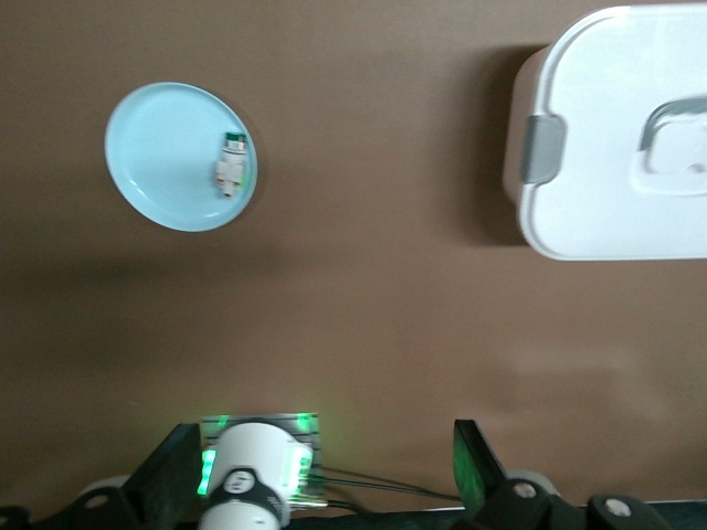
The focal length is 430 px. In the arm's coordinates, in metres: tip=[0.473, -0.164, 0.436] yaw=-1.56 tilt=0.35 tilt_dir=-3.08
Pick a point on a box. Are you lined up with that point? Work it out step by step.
Box: pixel (619, 144)
Going straight down, the gripper lands at: (341, 175)
Error right in the image ≈ 0.271 m
Error up in the image ≈ 0.058 m
Image right, in the arm's axes = (cos(yaw), sin(yaw)) = (cos(-1.56), sin(-1.56)) = (0.011, -1.000)
Image up, in the arm's axes = (-sin(yaw), cos(yaw)) = (1.000, 0.011)
Move = error right · image right + error up · image up = 0.271 · (0.011, -1.000) + 0.058 · (1.000, 0.011) = (0.061, -0.270) m
New position = tip + move = (0.473, -0.164) + (0.061, -0.270) = (0.534, -0.434) m
Length of the move = √(0.061² + (-0.270)²) = 0.277 m
Lined up (within 0.02 m)? 0.277 ≥ 0.02, so no
